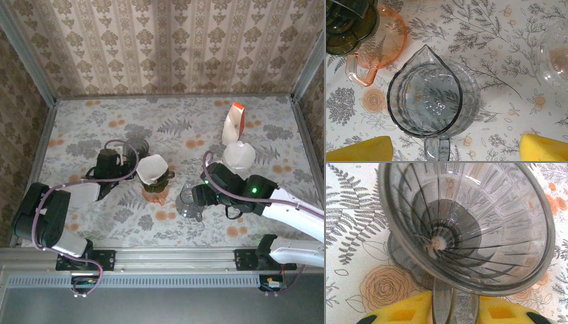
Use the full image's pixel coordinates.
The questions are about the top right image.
which one closer to gripper, the dark green holder near (x=343, y=17) or the orange cup near (x=378, y=43)?

the dark green holder

